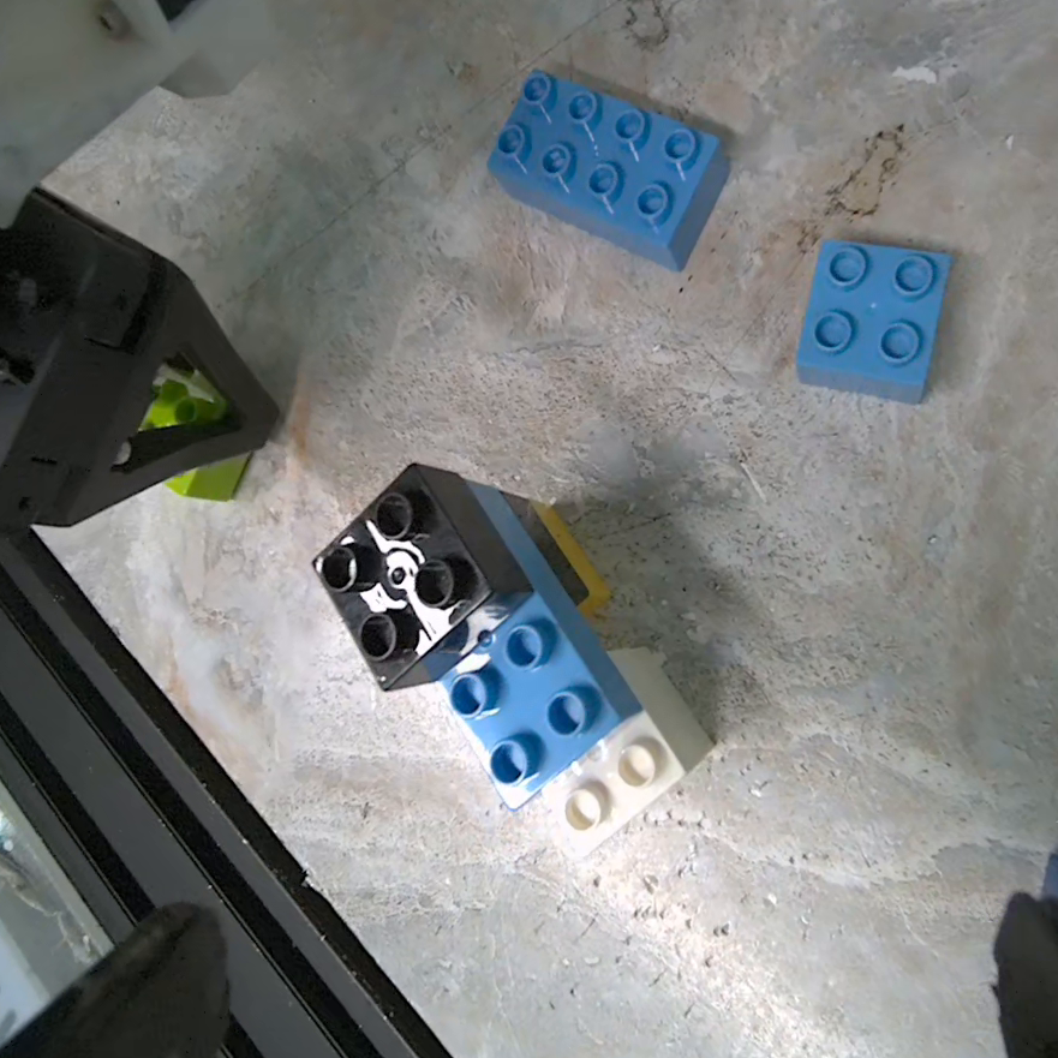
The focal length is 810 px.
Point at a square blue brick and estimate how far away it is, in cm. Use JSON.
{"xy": [871, 318], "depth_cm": 20.0}
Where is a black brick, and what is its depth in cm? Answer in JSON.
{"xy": [401, 574], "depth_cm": 17.0}
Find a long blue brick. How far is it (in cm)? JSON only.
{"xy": [535, 700], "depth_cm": 17.3}
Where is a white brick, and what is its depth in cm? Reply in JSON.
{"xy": [638, 767], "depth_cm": 19.7}
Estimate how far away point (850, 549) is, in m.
0.213
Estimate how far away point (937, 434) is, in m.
0.210
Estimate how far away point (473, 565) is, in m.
0.167
